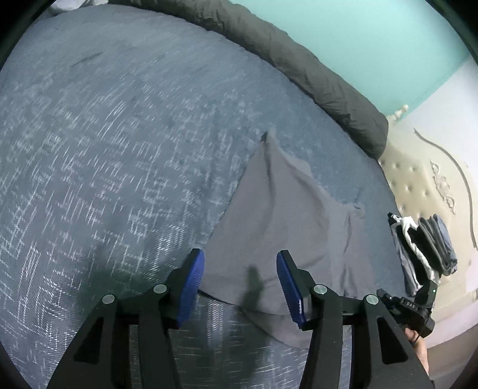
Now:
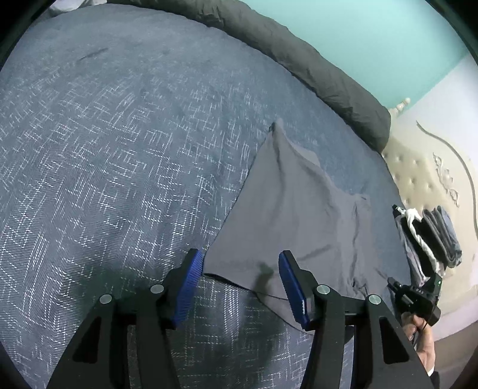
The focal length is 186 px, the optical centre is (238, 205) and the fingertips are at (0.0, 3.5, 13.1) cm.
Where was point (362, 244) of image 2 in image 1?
[354, 253]
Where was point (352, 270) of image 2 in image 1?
[343, 281]
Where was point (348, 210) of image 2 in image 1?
[340, 220]
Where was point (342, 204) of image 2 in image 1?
[334, 214]
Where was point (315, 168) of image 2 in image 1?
[306, 179]
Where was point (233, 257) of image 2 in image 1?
[219, 272]
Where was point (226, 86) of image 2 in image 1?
[220, 94]
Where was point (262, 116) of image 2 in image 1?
[255, 125]
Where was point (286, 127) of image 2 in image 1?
[280, 135]
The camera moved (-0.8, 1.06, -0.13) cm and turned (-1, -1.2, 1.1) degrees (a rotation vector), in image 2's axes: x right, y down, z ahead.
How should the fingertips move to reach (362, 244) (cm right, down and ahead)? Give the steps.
Same point in image 1: (354, 253)
Lens distortion: too large to triangulate
Estimated depth ≈ 27.3 cm
Right of the camera ≈ 22.2 cm
Down from the camera ≈ 7.1 cm
From the fingertips = (right, down, depth) - fingertips = (22.2, 7.1, 27.3) - (0.0, 3.5, 13.1) = (22.2, 3.6, 14.2) cm
Between the fingers? no
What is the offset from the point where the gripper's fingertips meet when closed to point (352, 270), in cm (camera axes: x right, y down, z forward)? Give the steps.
Same point in image 1: (343, 281)
Lens distortion: too large to triangulate
Estimated depth ≈ 22.6 cm
Right of the camera ≈ 17.0 cm
Down from the camera ≈ 9.7 cm
From the fingertips = (right, down, depth) - fingertips = (17.0, 9.7, 22.6) - (0.0, 3.5, 13.1) = (17.0, 6.2, 9.5) cm
Between the fingers? no
